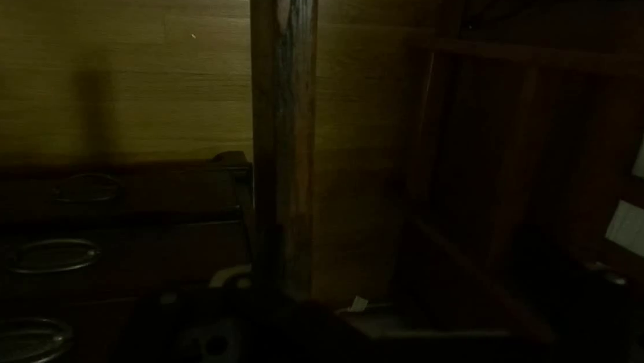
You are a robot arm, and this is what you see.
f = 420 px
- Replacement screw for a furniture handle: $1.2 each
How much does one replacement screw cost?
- $1.2
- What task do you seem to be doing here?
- The task isn't clear, but you seem to be moving around some wooden furniture.
- The spot seen at column 284, row 119 and point column 349, row 163: which of them is farther from the lens? Answer in JSON.
- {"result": "point column 349, row 163"}
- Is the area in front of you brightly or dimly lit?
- dimly lit
- Any idea how far point column 244, row 61 is from the spot seen at column 284, row 119 in inches? Answer in JSON.
- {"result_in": 30.9}
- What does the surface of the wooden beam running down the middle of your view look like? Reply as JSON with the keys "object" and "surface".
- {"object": "wooden beam", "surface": "worn, with dark streaks"}
